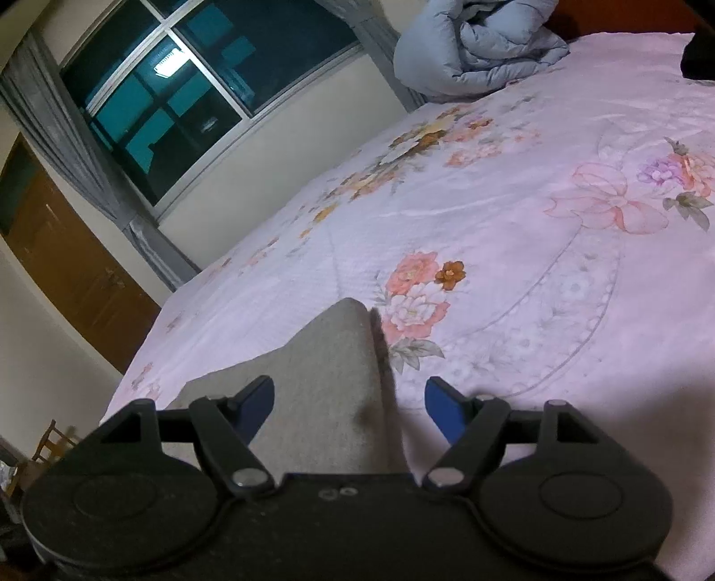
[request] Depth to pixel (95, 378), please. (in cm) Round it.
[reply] 204 cm
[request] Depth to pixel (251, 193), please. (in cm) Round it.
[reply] 172 cm
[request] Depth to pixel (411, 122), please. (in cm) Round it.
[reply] 101 cm
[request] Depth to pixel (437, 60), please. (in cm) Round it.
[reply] 64 cm
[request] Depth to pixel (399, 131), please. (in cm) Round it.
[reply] 99 cm
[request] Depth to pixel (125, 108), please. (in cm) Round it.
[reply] 141 cm
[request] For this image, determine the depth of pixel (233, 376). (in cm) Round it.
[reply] 36 cm
